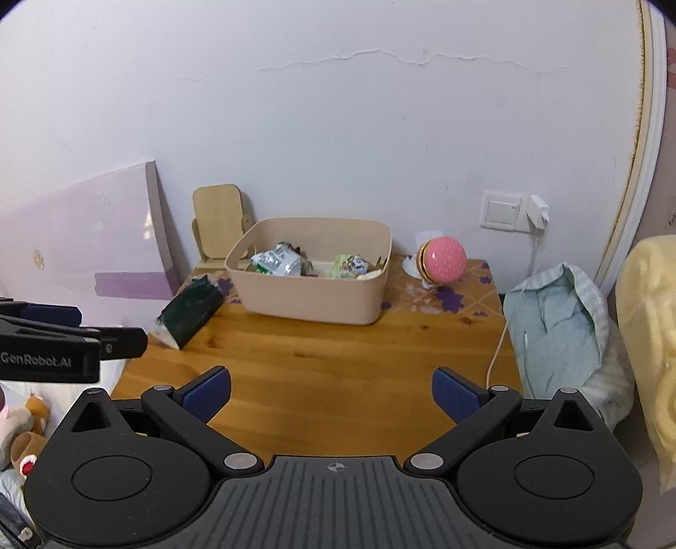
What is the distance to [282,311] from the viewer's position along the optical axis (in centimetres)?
57.5

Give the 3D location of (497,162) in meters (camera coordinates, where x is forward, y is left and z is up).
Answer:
(0.531, -0.322, 0.268)

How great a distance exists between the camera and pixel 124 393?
440 millimetres

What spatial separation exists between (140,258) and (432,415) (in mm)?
855

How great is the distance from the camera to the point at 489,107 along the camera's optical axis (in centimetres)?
47.3

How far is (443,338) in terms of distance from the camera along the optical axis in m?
0.535

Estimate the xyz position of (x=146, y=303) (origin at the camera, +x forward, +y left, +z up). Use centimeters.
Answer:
(86.2, 61.5, -2.9)

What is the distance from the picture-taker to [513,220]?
1.950 feet

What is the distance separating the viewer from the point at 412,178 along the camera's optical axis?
0.596 m

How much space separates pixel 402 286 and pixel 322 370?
0.256 m

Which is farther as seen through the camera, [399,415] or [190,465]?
[399,415]

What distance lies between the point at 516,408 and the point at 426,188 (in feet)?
1.969

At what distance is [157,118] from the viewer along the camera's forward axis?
0.581 metres

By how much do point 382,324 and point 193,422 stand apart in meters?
0.516

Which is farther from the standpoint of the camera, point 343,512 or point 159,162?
point 159,162

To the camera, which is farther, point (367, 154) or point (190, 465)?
point (367, 154)

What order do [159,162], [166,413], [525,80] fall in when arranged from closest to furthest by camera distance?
[166,413], [525,80], [159,162]

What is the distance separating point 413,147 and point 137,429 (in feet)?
2.048

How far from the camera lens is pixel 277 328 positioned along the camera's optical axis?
57.2 cm

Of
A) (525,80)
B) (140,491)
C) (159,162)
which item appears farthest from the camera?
(159,162)

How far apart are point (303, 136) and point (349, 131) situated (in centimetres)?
9.8

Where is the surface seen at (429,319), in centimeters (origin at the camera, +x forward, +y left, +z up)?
(56.9, -17.1, -4.7)

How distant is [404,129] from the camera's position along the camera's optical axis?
539mm
